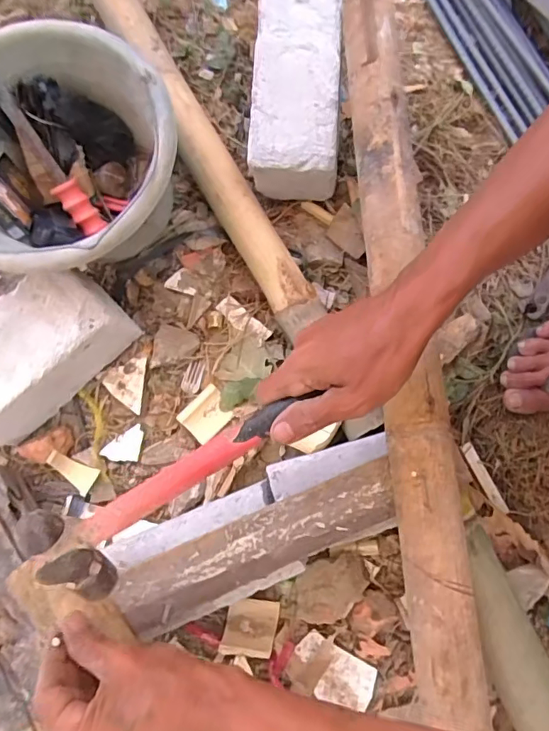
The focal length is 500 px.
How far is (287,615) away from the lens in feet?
1.926

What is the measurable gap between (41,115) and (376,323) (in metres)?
0.464

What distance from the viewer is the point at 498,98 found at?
0.613 m

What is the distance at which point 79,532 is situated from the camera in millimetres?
363

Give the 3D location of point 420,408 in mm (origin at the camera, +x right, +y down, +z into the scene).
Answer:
(136, 39, 455)

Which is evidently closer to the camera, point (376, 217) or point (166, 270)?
point (376, 217)

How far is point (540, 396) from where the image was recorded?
1.801 ft

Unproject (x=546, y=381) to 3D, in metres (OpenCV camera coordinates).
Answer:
(0.313, 0.017, 0.545)

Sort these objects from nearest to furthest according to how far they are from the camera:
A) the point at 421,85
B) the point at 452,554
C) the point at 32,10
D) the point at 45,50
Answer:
the point at 452,554
the point at 45,50
the point at 421,85
the point at 32,10

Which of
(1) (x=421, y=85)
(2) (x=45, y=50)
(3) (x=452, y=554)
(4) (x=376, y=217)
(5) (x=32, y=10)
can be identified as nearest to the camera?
(3) (x=452, y=554)

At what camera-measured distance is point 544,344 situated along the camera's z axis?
552 mm

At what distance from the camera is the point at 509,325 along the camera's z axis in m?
0.582

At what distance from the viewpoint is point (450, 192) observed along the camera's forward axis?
635 millimetres

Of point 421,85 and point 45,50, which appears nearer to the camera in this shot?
point 45,50

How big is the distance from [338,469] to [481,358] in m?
0.228

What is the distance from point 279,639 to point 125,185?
571 mm

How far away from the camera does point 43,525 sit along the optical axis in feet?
1.118

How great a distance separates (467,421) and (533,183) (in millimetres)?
336

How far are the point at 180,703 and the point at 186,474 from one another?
150mm

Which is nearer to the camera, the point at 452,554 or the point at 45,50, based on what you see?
the point at 452,554

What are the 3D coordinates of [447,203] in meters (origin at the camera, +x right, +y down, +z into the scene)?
(0.231, -0.215, 0.628)

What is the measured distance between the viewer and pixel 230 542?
481 millimetres

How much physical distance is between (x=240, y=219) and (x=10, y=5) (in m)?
0.468
